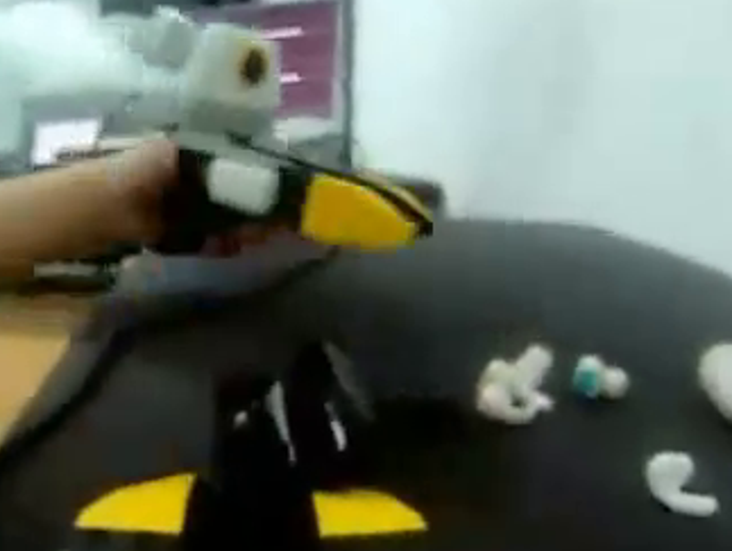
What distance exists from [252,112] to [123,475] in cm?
21.2

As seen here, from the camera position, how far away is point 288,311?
0.292 m

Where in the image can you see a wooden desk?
(37, 359)

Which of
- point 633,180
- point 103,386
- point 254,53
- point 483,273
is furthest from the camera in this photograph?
point 633,180

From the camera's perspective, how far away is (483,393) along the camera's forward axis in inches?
7.45

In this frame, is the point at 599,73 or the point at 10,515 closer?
the point at 10,515

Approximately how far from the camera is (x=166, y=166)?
23.7cm

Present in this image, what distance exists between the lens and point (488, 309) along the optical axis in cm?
32.1

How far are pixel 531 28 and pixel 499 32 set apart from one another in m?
0.133

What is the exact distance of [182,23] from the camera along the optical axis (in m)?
0.232

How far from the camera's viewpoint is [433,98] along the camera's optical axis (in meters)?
1.381

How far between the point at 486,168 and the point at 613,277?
76.5 centimetres

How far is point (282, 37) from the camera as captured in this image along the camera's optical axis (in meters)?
0.727

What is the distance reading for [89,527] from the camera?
0.240 feet

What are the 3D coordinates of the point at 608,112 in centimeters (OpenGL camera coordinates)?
(42.8, 26.4, -71.3)

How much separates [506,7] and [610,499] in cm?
107.0

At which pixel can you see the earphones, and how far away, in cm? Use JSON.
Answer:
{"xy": [515, 384], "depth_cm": 19.5}

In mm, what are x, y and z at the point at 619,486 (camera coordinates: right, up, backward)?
(94, -72, -142)

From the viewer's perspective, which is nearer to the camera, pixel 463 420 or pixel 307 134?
pixel 463 420
